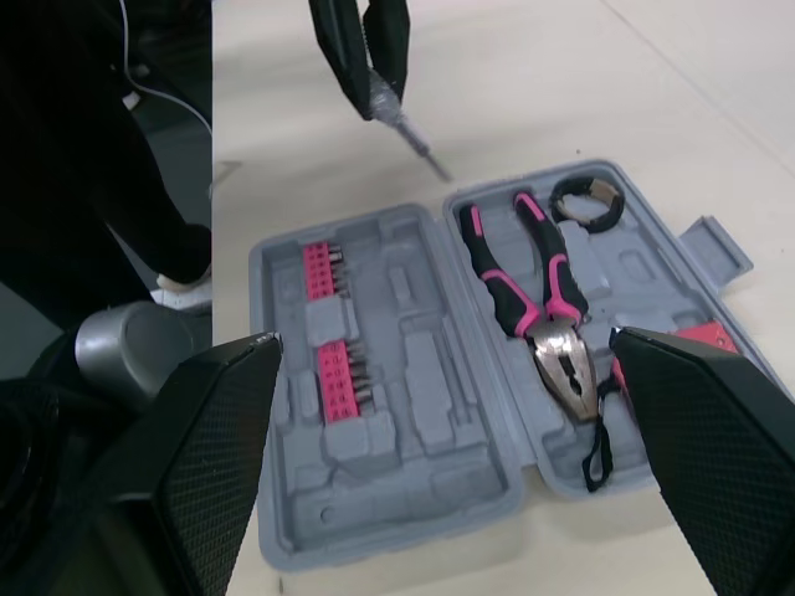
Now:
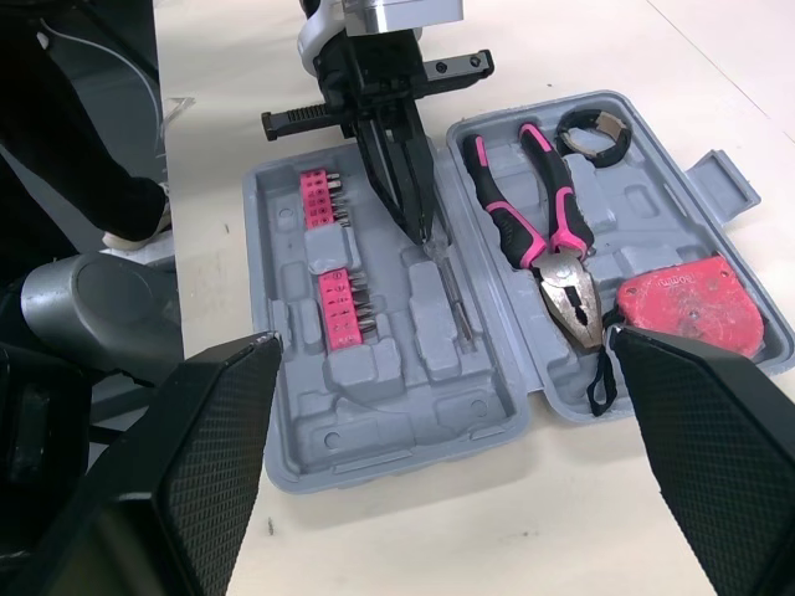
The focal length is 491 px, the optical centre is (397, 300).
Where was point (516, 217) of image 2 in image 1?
[509, 286]
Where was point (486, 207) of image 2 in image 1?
[481, 276]
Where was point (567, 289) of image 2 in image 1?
[561, 359]
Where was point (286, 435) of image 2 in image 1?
[281, 509]
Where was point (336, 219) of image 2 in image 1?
[335, 290]
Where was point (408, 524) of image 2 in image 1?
out of view
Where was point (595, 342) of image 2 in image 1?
[590, 413]
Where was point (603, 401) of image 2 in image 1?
[598, 476]
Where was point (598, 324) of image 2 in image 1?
[592, 394]
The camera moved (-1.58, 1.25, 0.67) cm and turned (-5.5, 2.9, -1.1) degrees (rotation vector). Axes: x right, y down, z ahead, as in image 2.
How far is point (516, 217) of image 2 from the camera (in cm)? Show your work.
Match in image 1: (509, 286)
Lens distortion: small
Corrected for the turn = (509, 286) rotated by (5.5, -2.9, 1.1) degrees = (485, 241)
Parallax in x = 485 - 516 = -31 px
Pixels from centre = 485 - 397 = 88 px
Depth = (focal length · move right - pixels from centre · move ahead) / parallax = (491 · (-1.58) - 88 · 0.67) / (-31) = (-775.78 - 58.96) / (-31) = -834.74 / (-31) = 26.9 cm
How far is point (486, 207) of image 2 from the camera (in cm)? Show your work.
Match in image 1: (481, 276)
Lens distortion: small
Corrected for the turn = (481, 276) rotated by (5.5, -2.9, 1.1) degrees = (457, 230)
Parallax in x = 457 - 486 = -29 px
Pixels from centre = 457 - 397 = 60 px
Depth = (focal length · move right - pixels from centre · move ahead) / parallax = (491 · (-1.58) - 60 · 0.67) / (-29) = (-775.78 - 40.2) / (-29) = -815.98 / (-29) = 28.1 cm
